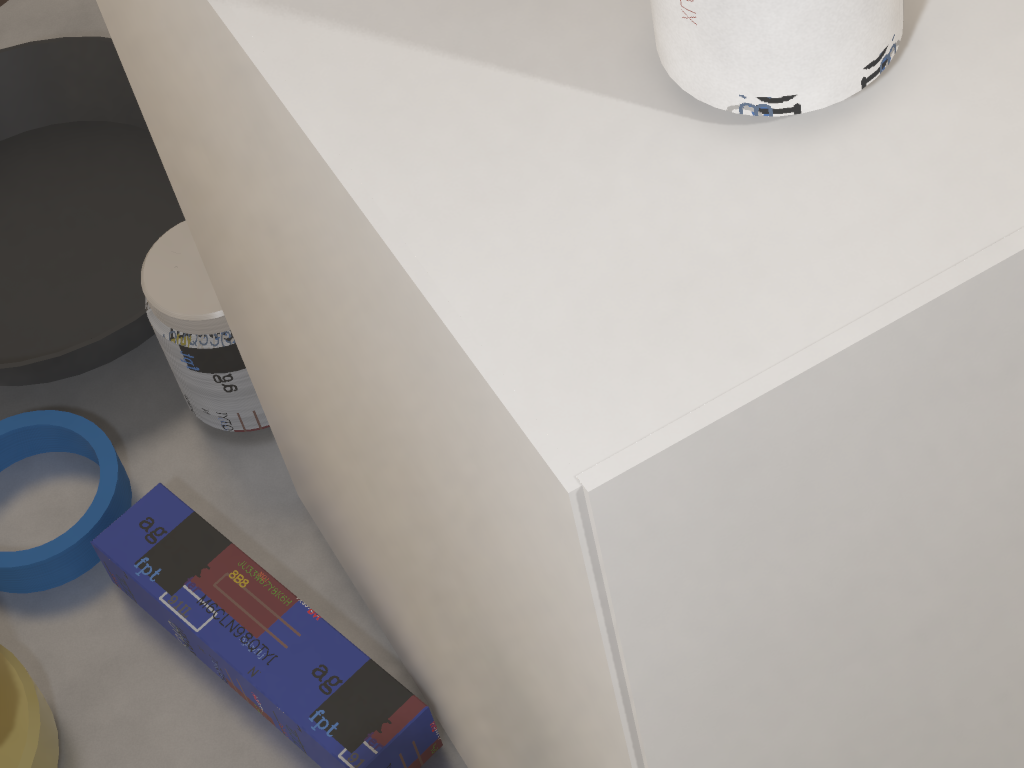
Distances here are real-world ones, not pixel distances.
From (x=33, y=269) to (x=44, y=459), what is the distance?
0.424 ft

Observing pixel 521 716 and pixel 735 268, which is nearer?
pixel 735 268

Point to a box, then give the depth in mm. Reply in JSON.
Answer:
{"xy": [264, 639], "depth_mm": 981}

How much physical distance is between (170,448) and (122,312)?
3.80 inches

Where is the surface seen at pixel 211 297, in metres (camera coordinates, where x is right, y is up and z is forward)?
(-0.144, 0.041, 1.033)

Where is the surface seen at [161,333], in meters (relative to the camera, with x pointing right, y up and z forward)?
(-0.170, 0.025, 1.050)

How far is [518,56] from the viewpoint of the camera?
0.545 metres

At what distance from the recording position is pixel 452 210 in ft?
1.695

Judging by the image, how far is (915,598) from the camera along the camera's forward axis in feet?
1.882

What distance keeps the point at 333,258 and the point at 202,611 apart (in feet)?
1.418

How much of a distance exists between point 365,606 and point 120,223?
11.73 inches

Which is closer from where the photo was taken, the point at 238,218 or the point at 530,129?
the point at 530,129

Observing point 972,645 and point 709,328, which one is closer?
point 709,328

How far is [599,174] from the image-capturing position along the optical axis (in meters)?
0.516

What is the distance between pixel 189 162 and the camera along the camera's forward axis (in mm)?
795

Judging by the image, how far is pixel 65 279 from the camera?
1180mm

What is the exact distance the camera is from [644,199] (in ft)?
1.672

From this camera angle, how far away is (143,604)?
1037 millimetres
